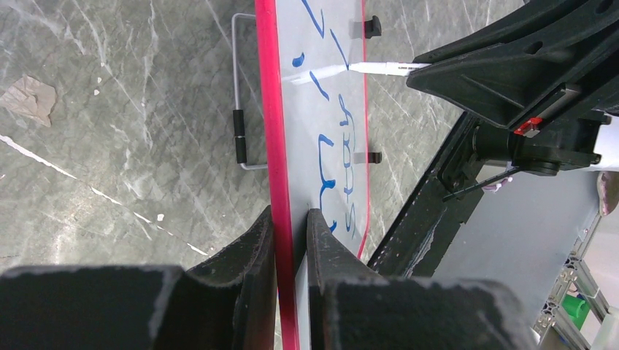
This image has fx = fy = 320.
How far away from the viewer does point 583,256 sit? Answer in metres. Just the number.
0.736

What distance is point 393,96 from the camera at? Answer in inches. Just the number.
16.3

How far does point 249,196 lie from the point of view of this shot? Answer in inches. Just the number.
13.3

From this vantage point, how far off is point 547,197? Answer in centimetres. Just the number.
63.7

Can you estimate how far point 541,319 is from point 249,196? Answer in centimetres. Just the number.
75.0

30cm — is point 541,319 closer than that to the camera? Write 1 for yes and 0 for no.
0

